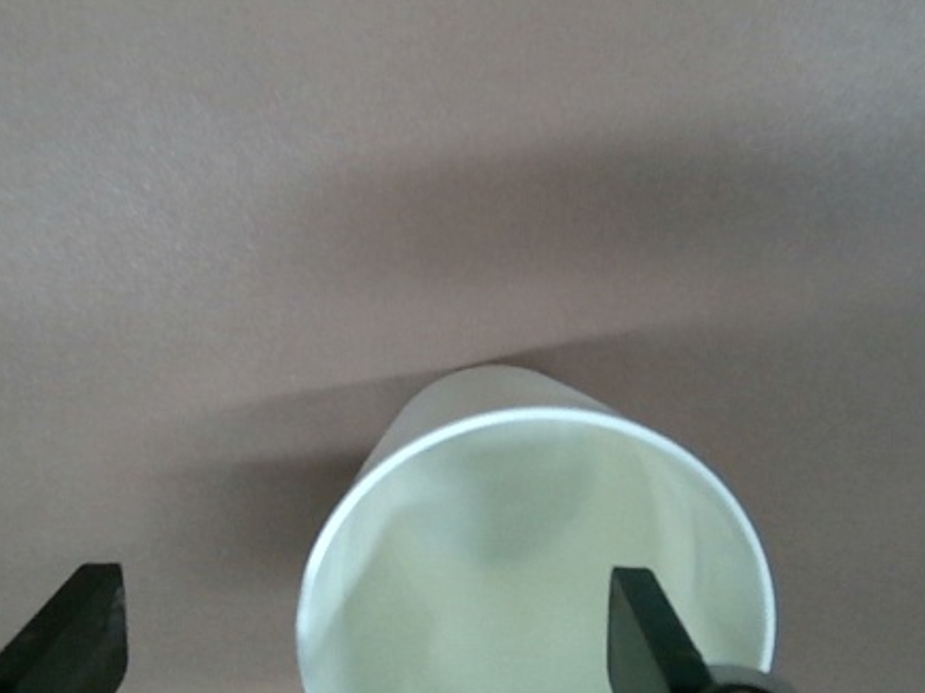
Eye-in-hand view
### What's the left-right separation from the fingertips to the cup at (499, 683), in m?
Right 0.028m.

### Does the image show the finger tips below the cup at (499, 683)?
No.

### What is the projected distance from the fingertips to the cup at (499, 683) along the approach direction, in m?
0.008m.

